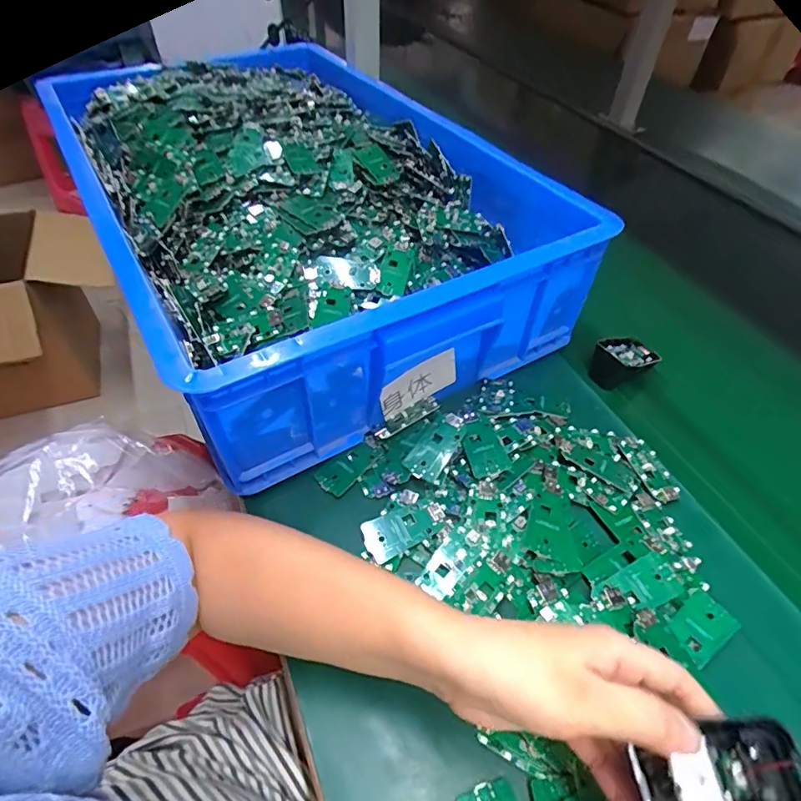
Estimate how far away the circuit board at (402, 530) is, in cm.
37.9
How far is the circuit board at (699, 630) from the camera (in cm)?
34.3
